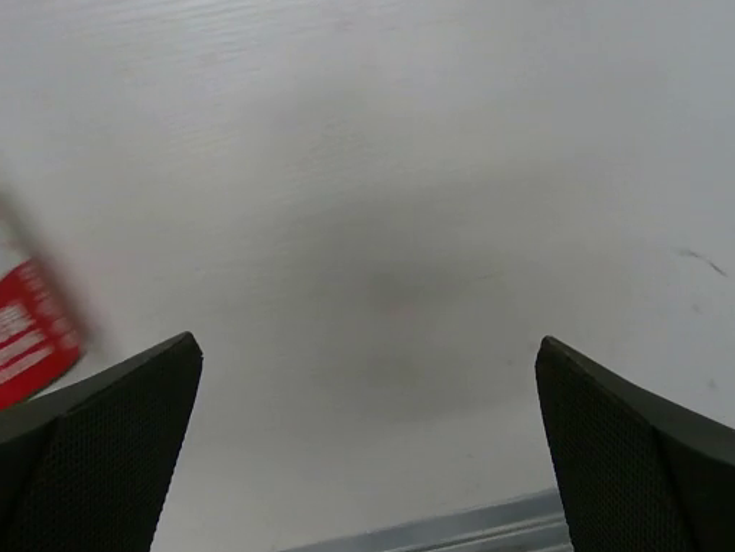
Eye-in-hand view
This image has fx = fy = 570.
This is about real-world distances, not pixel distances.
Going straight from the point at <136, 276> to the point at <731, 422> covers 37.2 cm.
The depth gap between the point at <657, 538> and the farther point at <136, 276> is 21.5 cm.
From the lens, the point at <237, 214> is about 28.8 cm away.
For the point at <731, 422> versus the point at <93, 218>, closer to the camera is the point at <93, 218>.
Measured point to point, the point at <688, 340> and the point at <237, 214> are 27.1 cm apart.
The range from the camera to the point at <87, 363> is 31.1 cm.
